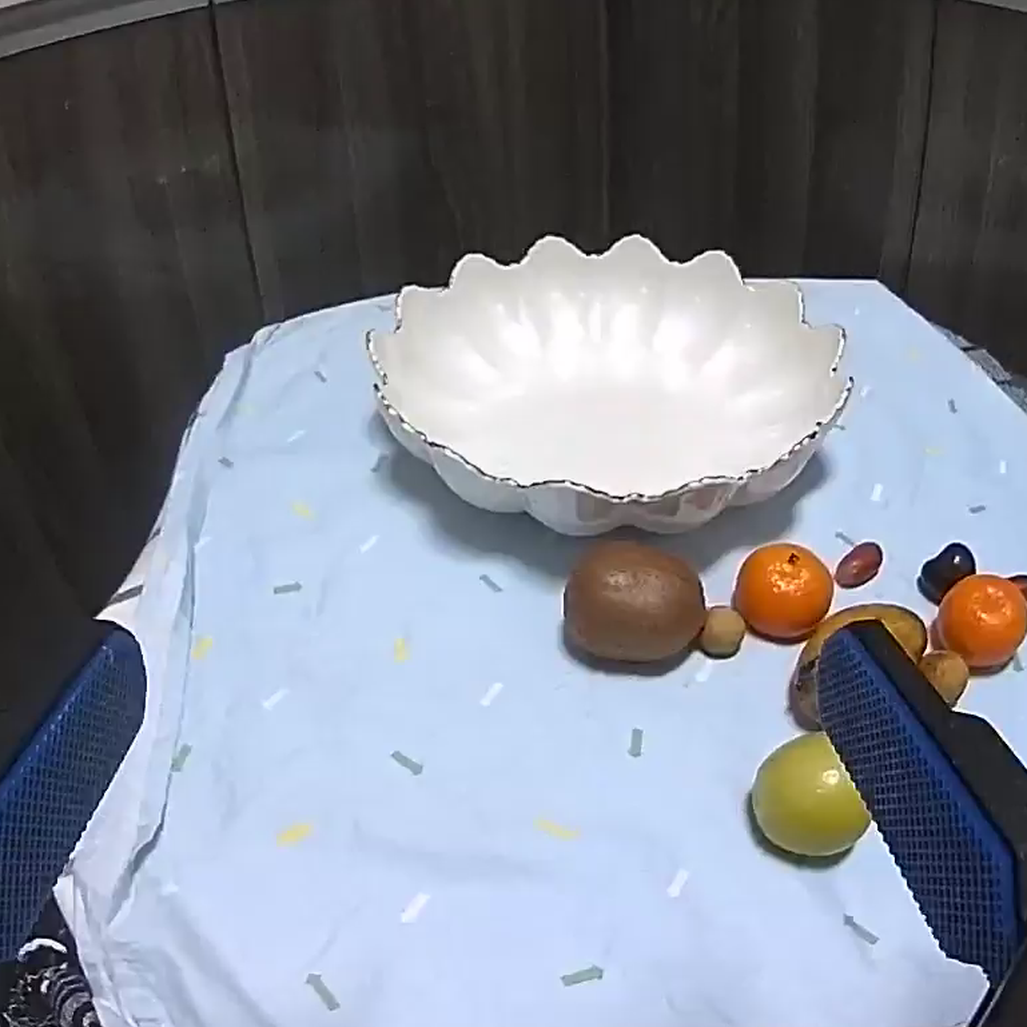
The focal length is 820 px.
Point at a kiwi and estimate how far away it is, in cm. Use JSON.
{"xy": [635, 602], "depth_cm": 33.1}
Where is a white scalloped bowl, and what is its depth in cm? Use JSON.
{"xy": [627, 385], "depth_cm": 54.4}
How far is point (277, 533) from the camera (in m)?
0.435
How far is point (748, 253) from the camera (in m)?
0.803
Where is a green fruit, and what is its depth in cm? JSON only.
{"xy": [805, 801], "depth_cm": 24.2}
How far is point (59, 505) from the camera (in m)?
0.660
